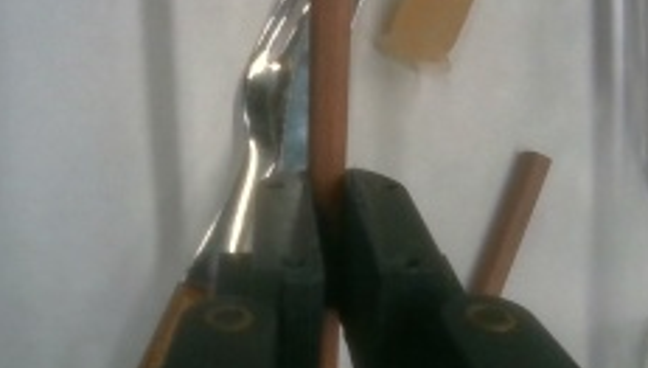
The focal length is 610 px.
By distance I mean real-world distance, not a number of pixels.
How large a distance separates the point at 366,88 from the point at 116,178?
75 mm

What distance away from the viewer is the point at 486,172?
19.3 cm

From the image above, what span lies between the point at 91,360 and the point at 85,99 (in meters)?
0.070

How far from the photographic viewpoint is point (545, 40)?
197 millimetres

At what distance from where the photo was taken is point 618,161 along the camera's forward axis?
20.7cm

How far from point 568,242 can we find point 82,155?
5.97 inches

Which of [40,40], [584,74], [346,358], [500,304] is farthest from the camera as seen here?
[584,74]

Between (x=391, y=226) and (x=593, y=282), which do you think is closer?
(x=391, y=226)

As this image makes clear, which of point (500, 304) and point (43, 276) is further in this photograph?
point (43, 276)

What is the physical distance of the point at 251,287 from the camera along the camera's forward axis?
0.076 meters

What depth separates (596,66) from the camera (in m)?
0.202

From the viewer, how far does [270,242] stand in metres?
0.081

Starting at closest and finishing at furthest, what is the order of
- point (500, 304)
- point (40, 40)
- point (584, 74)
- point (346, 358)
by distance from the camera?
point (500, 304), point (40, 40), point (346, 358), point (584, 74)

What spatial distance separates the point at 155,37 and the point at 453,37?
8.1cm

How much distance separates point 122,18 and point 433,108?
9.3 cm

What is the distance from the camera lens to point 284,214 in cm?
8.6

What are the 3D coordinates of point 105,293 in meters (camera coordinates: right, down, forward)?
(-0.059, 0.030, 0.161)

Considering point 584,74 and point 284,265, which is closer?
point 284,265

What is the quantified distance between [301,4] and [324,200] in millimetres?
95

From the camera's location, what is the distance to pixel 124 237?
16.1cm

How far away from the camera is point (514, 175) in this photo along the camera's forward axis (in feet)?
0.642

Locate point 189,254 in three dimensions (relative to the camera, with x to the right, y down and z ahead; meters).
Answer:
(-0.038, 0.019, 0.167)

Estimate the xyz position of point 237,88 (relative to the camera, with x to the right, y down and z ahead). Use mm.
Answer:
(-25, -27, 168)
